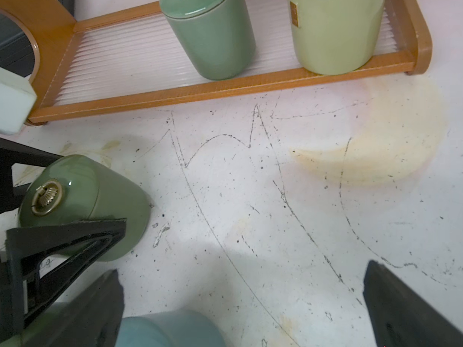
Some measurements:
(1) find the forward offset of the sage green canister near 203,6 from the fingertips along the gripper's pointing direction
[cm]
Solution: 18.0 centimetres
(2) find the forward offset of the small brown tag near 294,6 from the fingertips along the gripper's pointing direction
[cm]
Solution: 16.9 centimetres
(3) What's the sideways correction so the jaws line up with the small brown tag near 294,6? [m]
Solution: 0.042 metres to the right
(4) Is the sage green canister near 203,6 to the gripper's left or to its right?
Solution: Left
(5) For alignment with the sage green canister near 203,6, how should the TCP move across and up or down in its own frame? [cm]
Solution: 3.5 centimetres to the left, 8.4 centimetres up
